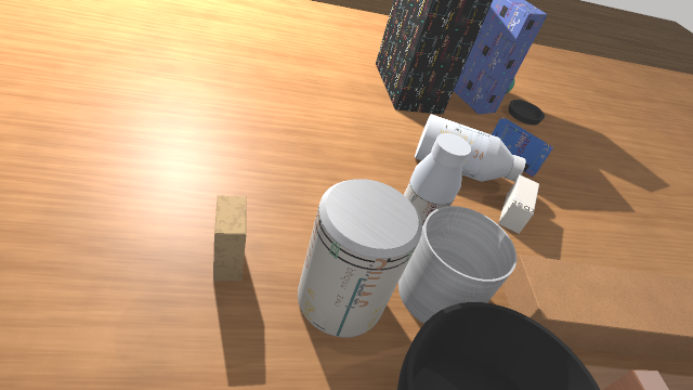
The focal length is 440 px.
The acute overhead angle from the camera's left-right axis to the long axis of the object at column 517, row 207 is 64 deg.
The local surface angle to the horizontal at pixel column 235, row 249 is 90 deg.
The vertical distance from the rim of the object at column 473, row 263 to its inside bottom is 2.8 in.
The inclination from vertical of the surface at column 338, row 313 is 0 deg.
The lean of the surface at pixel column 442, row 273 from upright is 0 deg.
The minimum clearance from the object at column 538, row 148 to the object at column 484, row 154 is 1.4 in.
